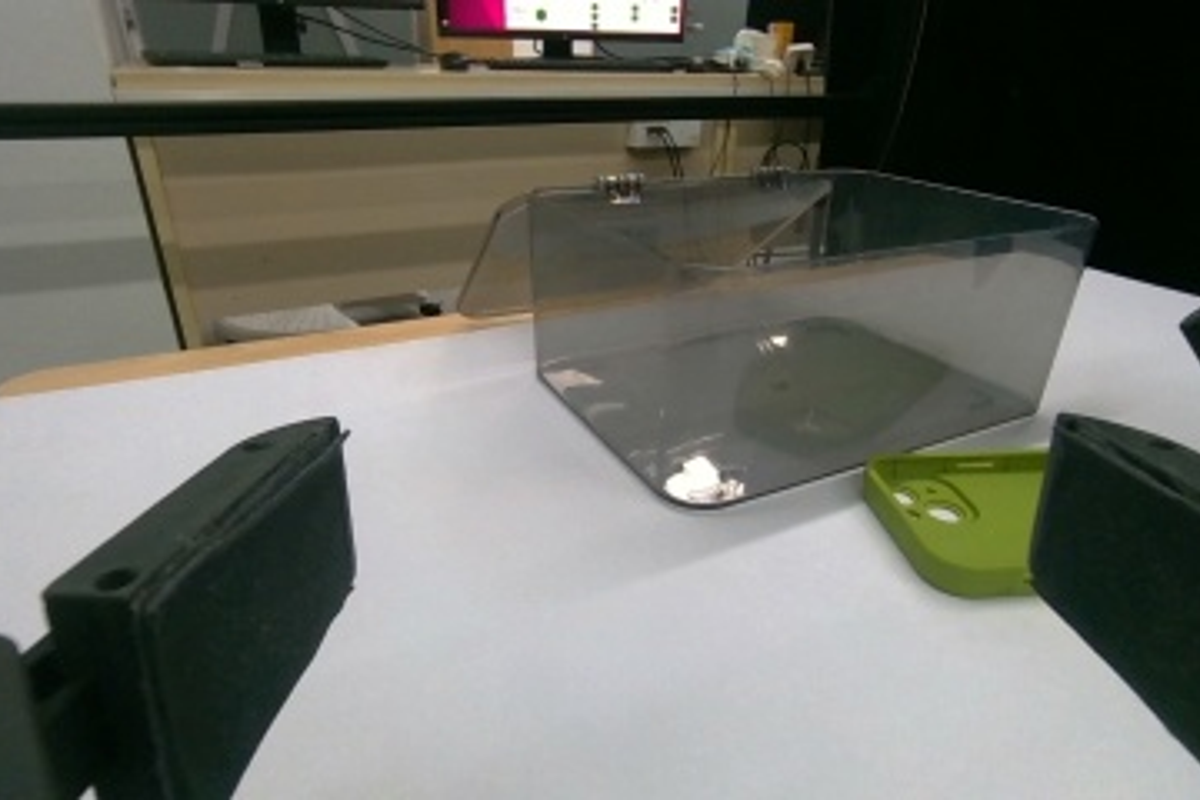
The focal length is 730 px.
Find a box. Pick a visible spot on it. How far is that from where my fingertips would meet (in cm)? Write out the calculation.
Where the fingertips would meet: at (673, 447), depth ≈ 11.4 cm
Box: at (805, 321), depth ≈ 26.7 cm
Forward = object depth − fingertip depth = 26.7 − 11.4 = 15.3 cm
Right of the fingertips ≈ 6.2 cm
Down from the fingertips ≈ -3.6 cm
Straight-line distance = √(forward² + right² + down²) = √(15.3² + 6.2² + (-3.6)²) = 16.9 cm
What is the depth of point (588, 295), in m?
0.313
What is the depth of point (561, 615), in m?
0.233
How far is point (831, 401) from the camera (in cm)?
29.0
